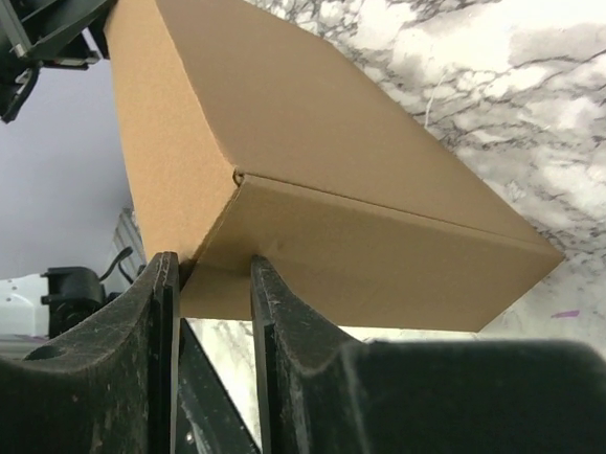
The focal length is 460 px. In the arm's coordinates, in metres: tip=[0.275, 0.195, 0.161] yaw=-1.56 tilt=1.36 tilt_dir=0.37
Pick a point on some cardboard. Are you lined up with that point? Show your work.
Cardboard: at (288, 171)
Spot straight below the gripper: (497, 287)
Offset right in the picture ≈ 0.030 m (measured in the arm's xy plane; from this camera angle, the point appears left of the landing spot)
Offset up in the picture ≈ 0.024 m
Picture right, in the arm's axes = (cos(yaw), sin(yaw)) = (cos(-1.56), sin(-1.56)) = (0.011, -1.000)
Picture up, in the arm's axes = (-sin(yaw), cos(yaw)) = (1.000, 0.011)
Move = offset right × picture right + offset up × picture up = 0.030 × (0.011, -1.000) + 0.024 × (1.000, 0.011) = (0.024, -0.030) m
New position = tip + move = (0.275, 0.195) + (0.024, -0.030) = (0.299, 0.165) m
Length of the move = √(0.024² + (-0.030)²) = 0.038 m
Lined up (within 0.02 m)? 0.038 ≥ 0.02, so no
